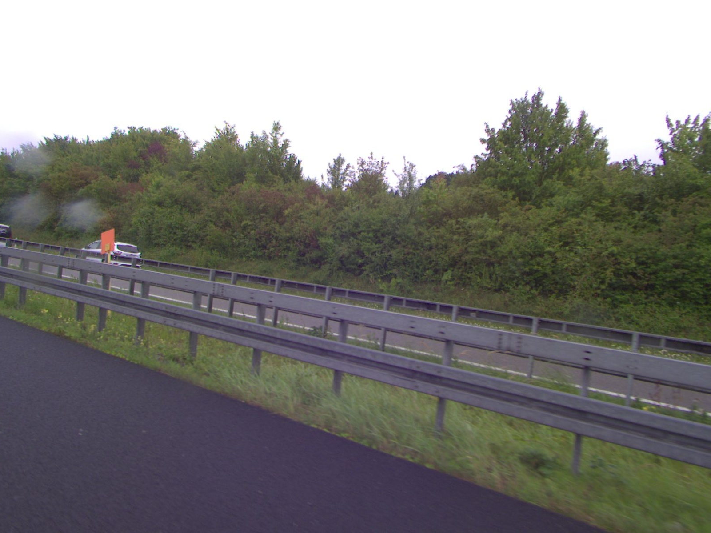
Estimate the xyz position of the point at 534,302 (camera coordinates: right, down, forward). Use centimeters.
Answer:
(807, 157, 1994)

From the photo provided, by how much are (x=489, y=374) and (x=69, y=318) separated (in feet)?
25.4

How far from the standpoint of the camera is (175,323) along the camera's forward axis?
628 cm

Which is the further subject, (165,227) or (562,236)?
(165,227)

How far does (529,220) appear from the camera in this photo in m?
21.7

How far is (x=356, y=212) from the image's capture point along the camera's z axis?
26.0m

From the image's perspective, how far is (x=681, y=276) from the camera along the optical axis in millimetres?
17244

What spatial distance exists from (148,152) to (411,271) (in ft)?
112

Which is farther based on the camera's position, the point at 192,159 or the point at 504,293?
the point at 192,159

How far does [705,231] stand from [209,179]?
33.2 m

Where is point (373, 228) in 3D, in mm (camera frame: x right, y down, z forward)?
(983, -2060, 25139)

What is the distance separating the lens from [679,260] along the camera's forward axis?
676 inches

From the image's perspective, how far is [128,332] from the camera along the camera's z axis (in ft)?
27.5

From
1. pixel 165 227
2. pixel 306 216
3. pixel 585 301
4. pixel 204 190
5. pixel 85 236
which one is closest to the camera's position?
pixel 585 301

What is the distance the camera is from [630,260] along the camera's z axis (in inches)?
710

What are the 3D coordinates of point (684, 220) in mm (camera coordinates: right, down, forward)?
(13076, -1753, 17832)

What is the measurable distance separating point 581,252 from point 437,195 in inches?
305

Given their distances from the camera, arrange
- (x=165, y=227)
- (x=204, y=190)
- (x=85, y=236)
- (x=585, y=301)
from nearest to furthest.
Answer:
(x=585, y=301) → (x=165, y=227) → (x=204, y=190) → (x=85, y=236)

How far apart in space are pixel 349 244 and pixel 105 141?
4345cm

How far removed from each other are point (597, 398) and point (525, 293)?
46.9 ft

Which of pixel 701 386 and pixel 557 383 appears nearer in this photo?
pixel 701 386

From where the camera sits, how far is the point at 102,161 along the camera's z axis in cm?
4616

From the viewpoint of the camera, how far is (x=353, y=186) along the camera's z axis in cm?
3038
